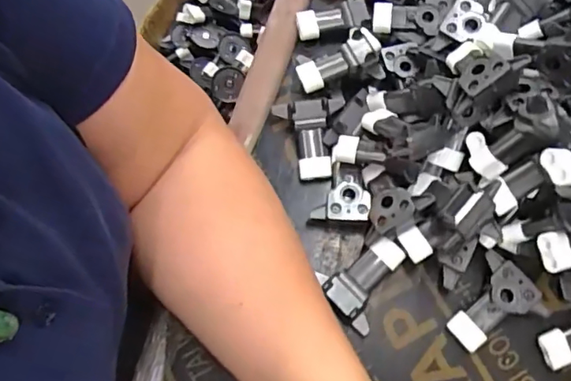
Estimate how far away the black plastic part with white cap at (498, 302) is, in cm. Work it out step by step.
Edge pixels: (459, 343), (526, 275)
Real size ≈ 7.1 cm
Size in the image = √((526 - 459)² + (343 - 275)²) = 95 px
Focal length ≈ 540 px
Depth = focal length × real size / size in the image = 540 × 7.1 / 95 = 40.4 cm
